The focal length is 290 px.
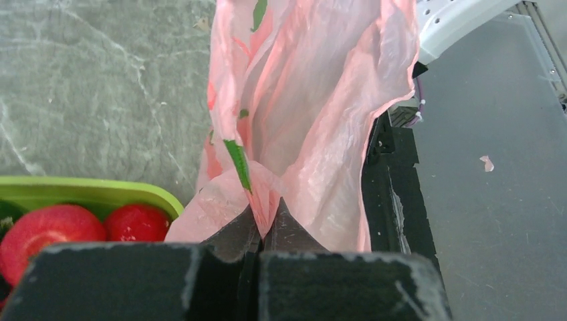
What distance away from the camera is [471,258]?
0.438 metres

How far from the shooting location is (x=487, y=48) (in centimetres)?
63.3

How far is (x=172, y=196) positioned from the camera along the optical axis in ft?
1.032

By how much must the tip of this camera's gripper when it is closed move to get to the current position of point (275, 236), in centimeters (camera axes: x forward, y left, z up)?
(-6.4, -0.4, -0.4)

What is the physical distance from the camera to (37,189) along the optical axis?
0.992 ft

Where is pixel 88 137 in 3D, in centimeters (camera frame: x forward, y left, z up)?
(40.0, 27.1, 3.5)

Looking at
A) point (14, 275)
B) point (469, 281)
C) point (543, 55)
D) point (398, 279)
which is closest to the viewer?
point (398, 279)

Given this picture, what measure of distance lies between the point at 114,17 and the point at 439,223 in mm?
629

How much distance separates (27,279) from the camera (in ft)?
0.104

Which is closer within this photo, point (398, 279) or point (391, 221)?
point (398, 279)

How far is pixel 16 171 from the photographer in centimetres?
36.6

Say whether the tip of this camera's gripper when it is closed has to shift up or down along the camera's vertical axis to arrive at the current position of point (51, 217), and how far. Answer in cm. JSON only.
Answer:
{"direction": "down", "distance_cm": 3.1}

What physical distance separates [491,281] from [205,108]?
509 millimetres

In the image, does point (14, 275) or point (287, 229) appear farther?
point (14, 275)

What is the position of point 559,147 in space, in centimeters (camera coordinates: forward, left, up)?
(56.3, -54.6, 2.9)

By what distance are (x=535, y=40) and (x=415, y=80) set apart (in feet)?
1.297

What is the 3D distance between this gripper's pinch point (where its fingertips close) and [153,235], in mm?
215

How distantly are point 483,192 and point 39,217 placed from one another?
23.77 inches

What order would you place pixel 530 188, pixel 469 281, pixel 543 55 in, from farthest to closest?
pixel 543 55 → pixel 530 188 → pixel 469 281

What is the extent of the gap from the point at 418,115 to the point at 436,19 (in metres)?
0.214

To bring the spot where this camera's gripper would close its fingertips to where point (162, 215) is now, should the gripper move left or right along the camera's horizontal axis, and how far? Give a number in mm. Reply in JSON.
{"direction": "left", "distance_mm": 129}

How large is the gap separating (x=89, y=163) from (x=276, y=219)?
1.270ft

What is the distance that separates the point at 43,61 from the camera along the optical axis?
42.8 centimetres

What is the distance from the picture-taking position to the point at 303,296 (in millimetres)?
30

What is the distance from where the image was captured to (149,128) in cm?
42.1

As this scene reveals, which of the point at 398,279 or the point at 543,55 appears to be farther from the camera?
the point at 543,55

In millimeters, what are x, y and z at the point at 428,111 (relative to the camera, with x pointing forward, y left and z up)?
(529, -269, 94)
